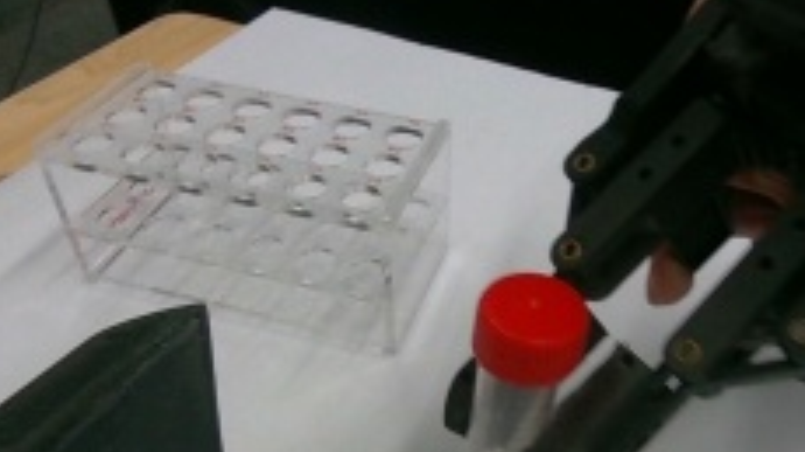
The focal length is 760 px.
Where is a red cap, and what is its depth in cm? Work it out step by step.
Pixel: (533, 327)
Edges: (477, 329), (586, 329)
Size in pixels = 586 - 477 = 109 px
Actual size ≈ 2.0 cm
Depth = focal length * actual size / size in pixels = 760 * 2.0 / 109 = 13.9 cm
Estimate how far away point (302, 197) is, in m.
0.301
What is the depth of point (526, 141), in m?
0.464
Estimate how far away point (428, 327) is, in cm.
34.9
